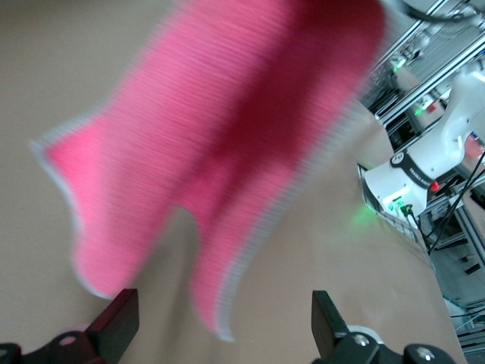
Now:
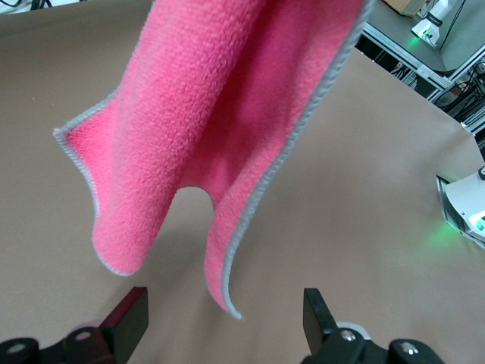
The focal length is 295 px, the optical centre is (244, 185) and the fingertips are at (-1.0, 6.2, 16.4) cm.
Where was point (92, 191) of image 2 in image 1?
[73, 207]
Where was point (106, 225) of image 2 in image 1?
[89, 243]
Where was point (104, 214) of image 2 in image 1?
[88, 231]
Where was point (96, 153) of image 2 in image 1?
[78, 169]
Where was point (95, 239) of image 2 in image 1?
[74, 257]
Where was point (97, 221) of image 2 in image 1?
[77, 238]
